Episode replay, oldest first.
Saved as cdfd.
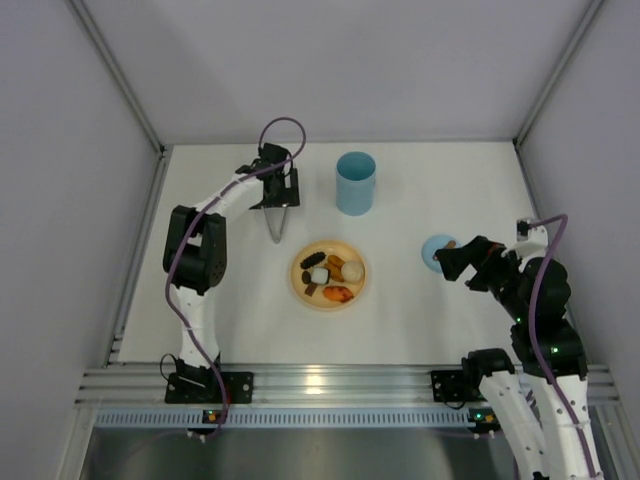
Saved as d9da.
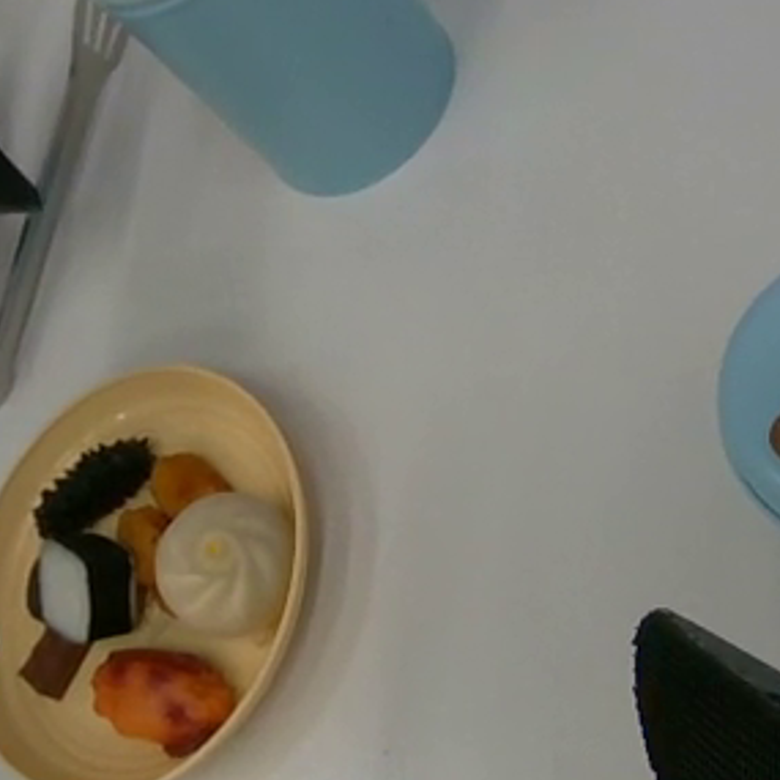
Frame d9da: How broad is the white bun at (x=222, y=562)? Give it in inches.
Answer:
The white bun at (x=222, y=562) has a width of 2.2 inches.
